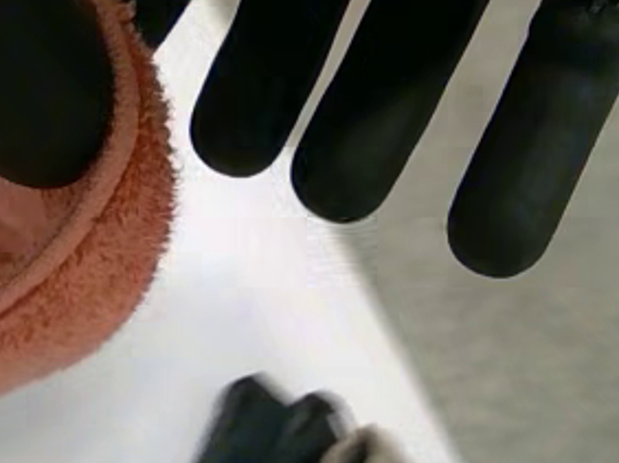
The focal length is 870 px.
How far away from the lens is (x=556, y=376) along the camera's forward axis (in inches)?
28.62

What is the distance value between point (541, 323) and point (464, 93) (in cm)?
19.7

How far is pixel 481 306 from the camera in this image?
29.05 inches

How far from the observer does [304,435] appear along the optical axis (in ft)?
1.508

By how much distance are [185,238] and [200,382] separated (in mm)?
103

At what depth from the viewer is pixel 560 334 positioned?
71.9 centimetres

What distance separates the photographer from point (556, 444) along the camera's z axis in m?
0.739

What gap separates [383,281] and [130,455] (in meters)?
0.379

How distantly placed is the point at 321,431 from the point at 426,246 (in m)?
0.306

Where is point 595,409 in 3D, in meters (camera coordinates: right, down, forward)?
(0.230, 0.144, 0.720)

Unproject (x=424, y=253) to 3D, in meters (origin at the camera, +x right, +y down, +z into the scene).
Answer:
(0.096, 0.019, 0.746)

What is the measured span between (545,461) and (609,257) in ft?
0.610

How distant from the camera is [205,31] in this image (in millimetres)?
722

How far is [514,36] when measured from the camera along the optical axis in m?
0.680

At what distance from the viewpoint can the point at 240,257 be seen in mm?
609

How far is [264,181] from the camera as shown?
2.269 feet

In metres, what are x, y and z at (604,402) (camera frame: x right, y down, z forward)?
(0.236, 0.138, 0.716)
